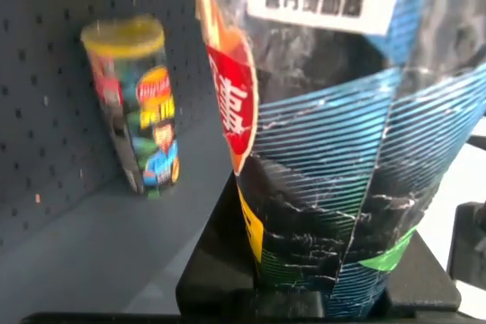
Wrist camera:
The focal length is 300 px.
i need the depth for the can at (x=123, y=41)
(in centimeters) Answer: Maybe 27.0 centimeters.
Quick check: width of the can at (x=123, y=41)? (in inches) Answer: It's about 2.9 inches across.
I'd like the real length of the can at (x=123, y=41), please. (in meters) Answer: Approximately 0.203 meters.
